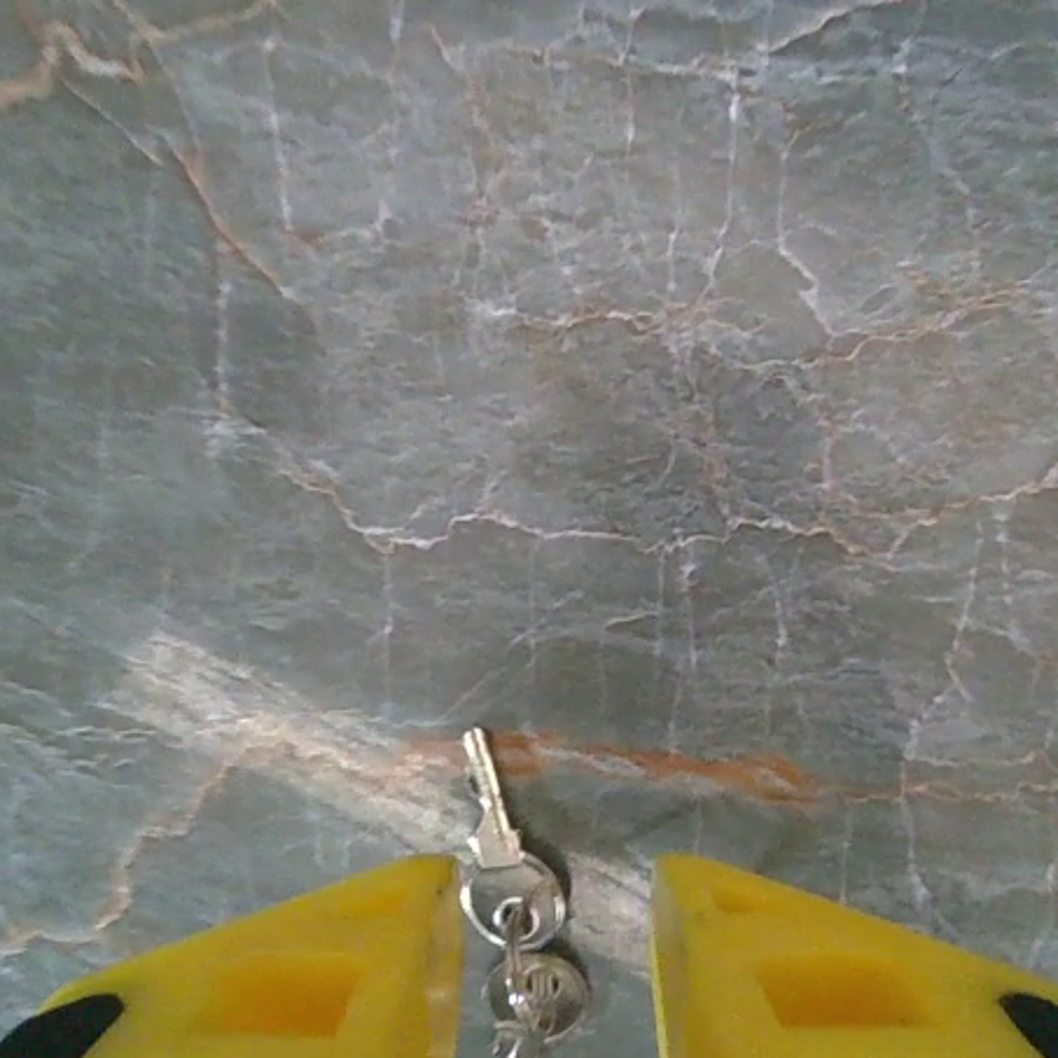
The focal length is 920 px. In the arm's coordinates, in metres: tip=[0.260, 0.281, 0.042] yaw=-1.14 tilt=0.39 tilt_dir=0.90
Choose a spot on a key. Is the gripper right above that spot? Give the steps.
Key: at (489, 797)
Where the gripper would land: (594, 801)
Offset right in the image ~ -0.014 m
Offset up in the image ~ 0.001 m
Image right, in the arm's axes = (cos(yaw), sin(yaw)) = (cos(-1.14), sin(-1.14)) = (0.418, -0.909)
Image up, in the arm's axes = (-sin(yaw), cos(yaw)) = (0.909, 0.418)
Move = offset right * image right + offset up * image up = -0.014 * (0.418, -0.909) + 0.001 * (0.909, 0.418) = (-0.005, 0.013) m
New position = tip + move = (0.260, 0.281) + (-0.005, 0.013) = (0.255, 0.294) m
Distance to move = sqrt((-0.005)**2 + 0.013**2) = 0.014 m
Lined up (within 0.02 m)? 0.014 < 0.02, so yes
